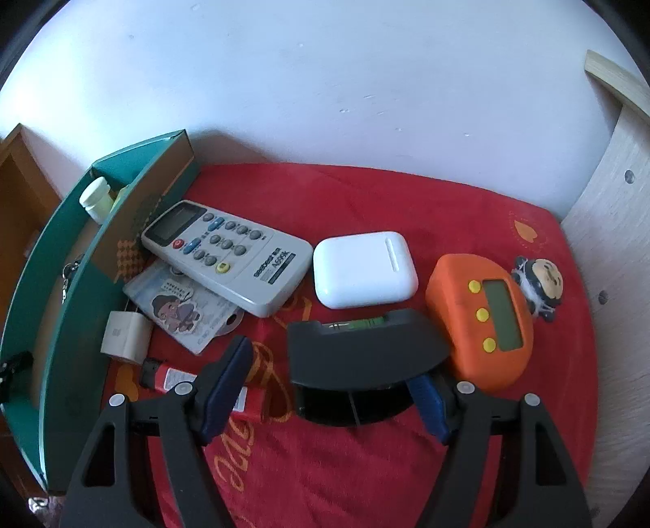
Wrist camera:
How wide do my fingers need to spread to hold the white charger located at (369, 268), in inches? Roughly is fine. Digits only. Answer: 2
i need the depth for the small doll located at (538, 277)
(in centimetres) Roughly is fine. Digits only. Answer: 9
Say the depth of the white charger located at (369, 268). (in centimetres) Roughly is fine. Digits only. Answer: 13
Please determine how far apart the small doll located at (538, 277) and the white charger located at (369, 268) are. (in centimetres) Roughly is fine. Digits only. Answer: 10
